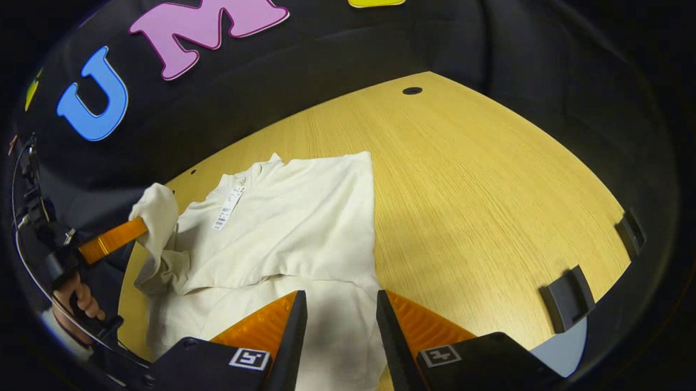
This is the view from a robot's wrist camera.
Depth-wise, which is further back, point (x=465, y=229) or the garment at pixel (x=288, y=221)? Reply in plain English.
Farther: the garment at pixel (x=288, y=221)
Distance of point (x=190, y=343) from the lens? (in m) Reply in plain English.
0.057 metres.
The sleeve at pixel (x=157, y=217) is how far from the camera? (in m) Reply in plain English.
That's 0.267 metres.
need distance the sleeve at pixel (x=157, y=217) to the garment at pixel (x=288, y=221)
(in m) Reply in plain English.
0.224 metres
point (x=330, y=202) or point (x=464, y=126) nearer to camera
Reply in plain English.
It looks like point (x=330, y=202) is nearer.
How far away from the viewer does point (x=410, y=94) sit? (in m) Reply in plain English.
Roughly 0.537 metres from the viewpoint.
Does point (x=245, y=52) or point (x=251, y=272) sit farther from the camera? Reply in plain English.
Point (x=245, y=52) is the more distant one.
